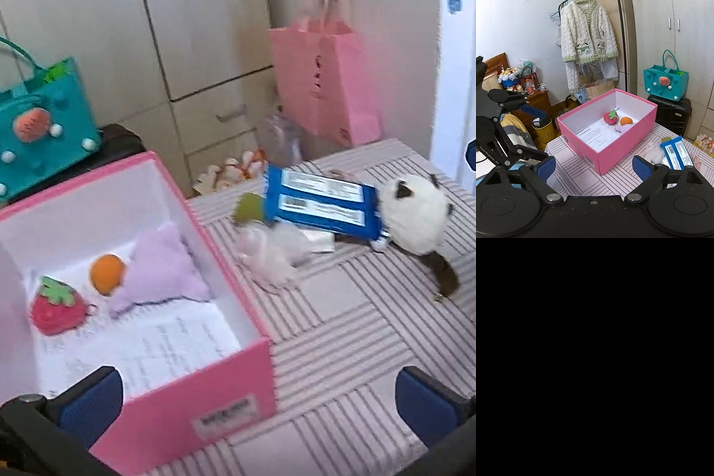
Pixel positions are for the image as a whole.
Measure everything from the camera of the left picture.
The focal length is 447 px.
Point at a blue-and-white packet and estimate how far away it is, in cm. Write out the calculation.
Position in the image: (323, 204)
Opposite edges: (264, 192), (378, 213)
Span in the image = sqrt((378 - 264)^2 + (213 - 192)^2) = 116 px
Actual span: about 12.9 cm
Depth = focal length * actual span / span in the image = 447 * 12.9 / 116 = 49.7 cm
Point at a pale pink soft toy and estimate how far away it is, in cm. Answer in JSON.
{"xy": [270, 257], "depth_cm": 43.5}
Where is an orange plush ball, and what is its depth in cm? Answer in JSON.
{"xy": [107, 273], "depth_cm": 45.1}
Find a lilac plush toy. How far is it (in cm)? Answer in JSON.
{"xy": [162, 272], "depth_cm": 44.3}
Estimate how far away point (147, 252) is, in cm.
46.6
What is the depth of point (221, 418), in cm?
31.4
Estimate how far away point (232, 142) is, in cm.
136.3
